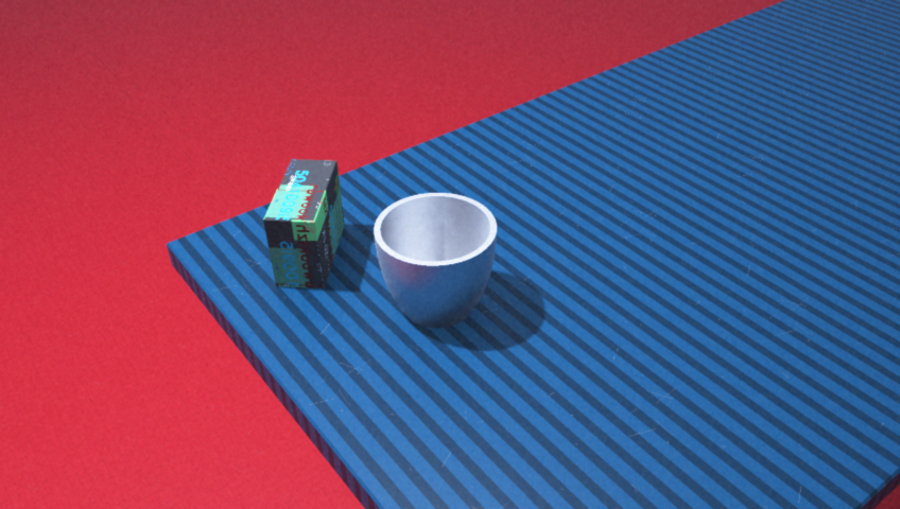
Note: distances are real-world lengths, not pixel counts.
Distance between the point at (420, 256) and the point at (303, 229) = 10.4 centimeters
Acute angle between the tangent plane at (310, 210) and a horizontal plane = 1 degree
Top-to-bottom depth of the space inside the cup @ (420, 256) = 7.8 centimeters
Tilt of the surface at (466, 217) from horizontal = 86 degrees
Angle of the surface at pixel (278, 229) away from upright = 0 degrees
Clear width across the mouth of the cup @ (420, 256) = 8.8 centimeters
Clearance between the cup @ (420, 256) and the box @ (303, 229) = 5.4 centimeters
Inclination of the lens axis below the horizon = 38 degrees
